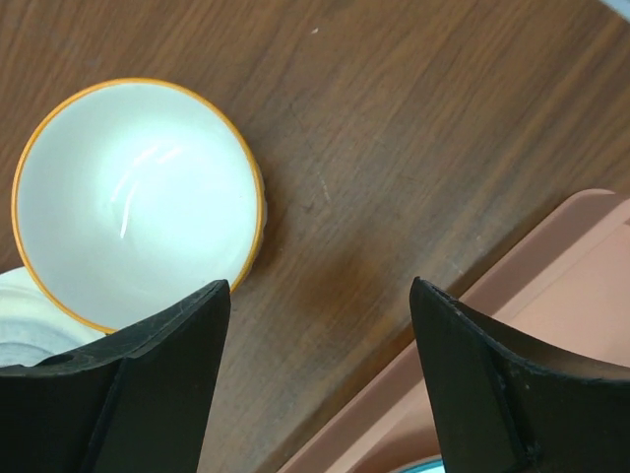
### Report the distance the white bowl at (139, 201) lies ahead of the fingertips along the gripper's heading. Give it in mm. Roughly is fine.
64 millimeters.

### In this wrist-cam shot, is the white bowl at (139, 201) right of the fingers? True or false?
False.

